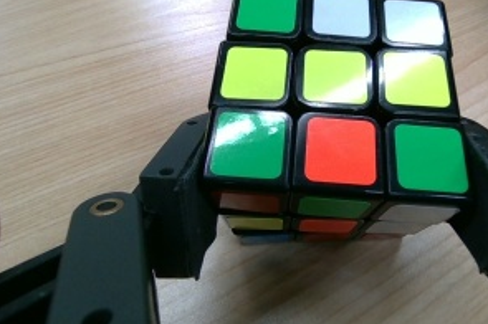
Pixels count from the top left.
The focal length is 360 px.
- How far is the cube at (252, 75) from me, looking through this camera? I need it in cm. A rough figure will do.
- 8cm.
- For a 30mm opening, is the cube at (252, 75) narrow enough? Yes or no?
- Yes.
